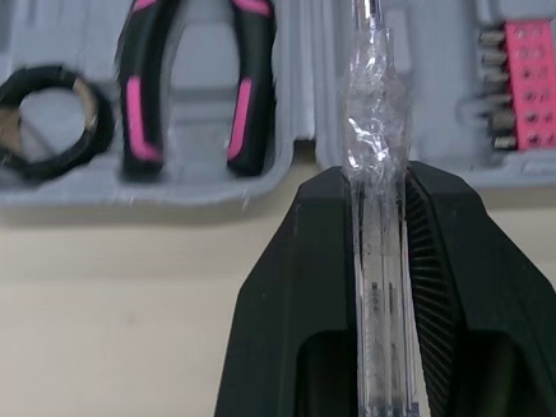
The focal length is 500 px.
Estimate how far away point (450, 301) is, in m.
0.062
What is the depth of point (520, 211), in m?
0.177
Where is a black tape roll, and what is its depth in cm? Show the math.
Pixel: (3, 109)
Endpoints: (4, 166), (88, 82)
Apparent size = sqrt((88 - 4)^2 + (166 - 82)^2) = 119 px
Actual size: about 4.1 cm
Depth = focal length * actual size / apparent size = 500 * 4.1 / 119 = 17.2 cm
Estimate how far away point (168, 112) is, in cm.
18.2
